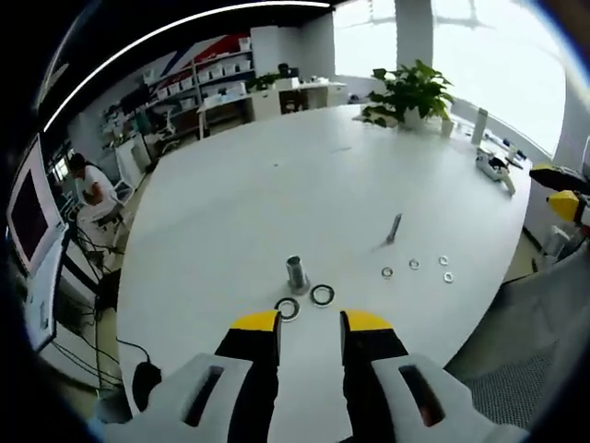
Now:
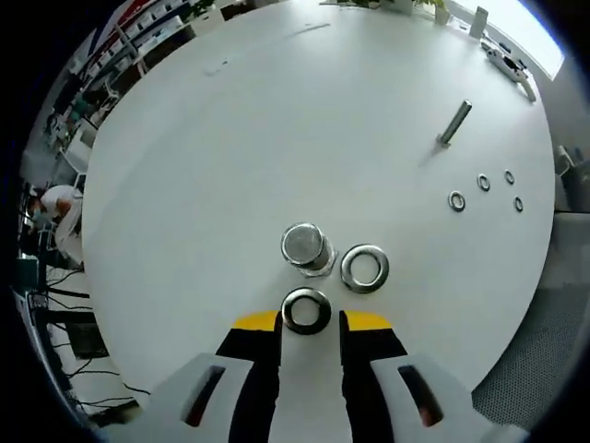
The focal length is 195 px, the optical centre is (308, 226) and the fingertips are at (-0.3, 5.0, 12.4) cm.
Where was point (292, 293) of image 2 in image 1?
[282, 300]
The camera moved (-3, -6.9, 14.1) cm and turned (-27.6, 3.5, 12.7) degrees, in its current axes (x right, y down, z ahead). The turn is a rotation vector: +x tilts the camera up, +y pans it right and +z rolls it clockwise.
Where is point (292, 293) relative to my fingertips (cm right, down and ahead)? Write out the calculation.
Same point in image 1: (282, 300)
Lens distortion: small
Corrected for the turn = (282, 300) rotated by (27.6, -3.5, -12.7) degrees = (278, 209)
Disparity in y = 209 − 293 = -84 px
Pixels from centre = 209 − 226 = -17 px
Depth = (focal length × move down − pixels from centre × move ahead) ÷ disparity = (195 × (-6.9) − (-17) × 14.1) ÷ (-84) = (-1345.5 − (-239.7)) ÷ (-84) = -1105.8 ÷ (-84) = 13.2 cm
Right of the camera ≈ -1.1 cm
Down from the camera ≈ 4.7 cm
From the fingertips = (right, down, depth) − fingertips = (-1.1, 4.7, 13.2) − (-0.3, 5.0, 12.4) = (-0.8, -0.3, 0.8) cm
Is that point where the fingertips would close? maybe
